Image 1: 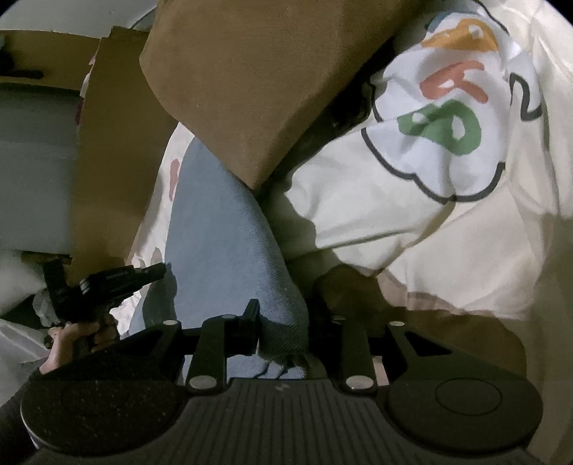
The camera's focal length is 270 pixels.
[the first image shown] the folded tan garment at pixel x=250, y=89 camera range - 0.157 meters
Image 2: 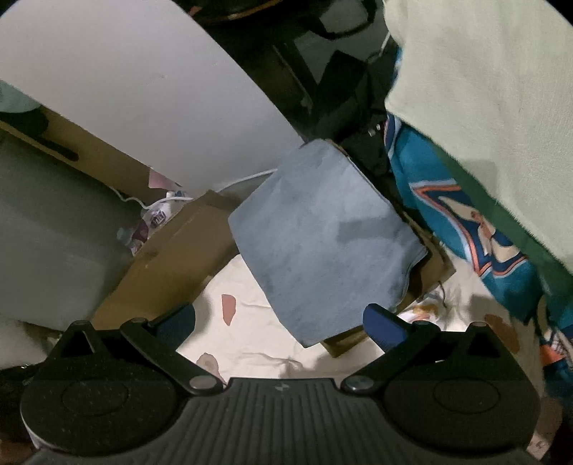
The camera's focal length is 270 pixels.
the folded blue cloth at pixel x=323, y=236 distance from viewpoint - 0.426 meters
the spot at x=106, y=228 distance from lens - 0.652 meters
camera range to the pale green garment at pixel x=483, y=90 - 0.119 meters
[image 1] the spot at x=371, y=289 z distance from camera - 0.150 meters
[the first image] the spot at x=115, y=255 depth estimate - 0.785 meters
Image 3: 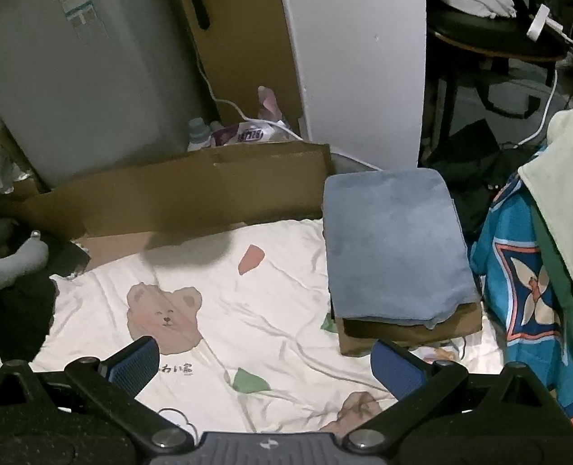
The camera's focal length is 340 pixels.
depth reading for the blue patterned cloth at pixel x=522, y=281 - 0.422 meters
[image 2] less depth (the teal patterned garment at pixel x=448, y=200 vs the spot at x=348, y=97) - The teal patterned garment at pixel x=448, y=200
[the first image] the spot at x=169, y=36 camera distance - 0.197 meters
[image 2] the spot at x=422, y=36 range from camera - 0.137 meters
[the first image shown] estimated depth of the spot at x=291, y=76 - 0.139 meters
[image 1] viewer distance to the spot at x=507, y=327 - 0.093 meters
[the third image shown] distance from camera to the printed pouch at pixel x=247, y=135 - 0.735 meters
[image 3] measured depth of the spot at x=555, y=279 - 0.323 meters
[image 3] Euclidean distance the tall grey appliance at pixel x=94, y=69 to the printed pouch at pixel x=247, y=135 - 0.387 meters
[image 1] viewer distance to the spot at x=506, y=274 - 0.096 meters
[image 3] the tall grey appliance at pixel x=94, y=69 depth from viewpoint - 0.590 meters
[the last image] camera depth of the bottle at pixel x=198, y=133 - 0.784 meters
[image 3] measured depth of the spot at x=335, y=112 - 0.627 meters
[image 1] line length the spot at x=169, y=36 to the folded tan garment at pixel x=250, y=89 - 0.153 meters
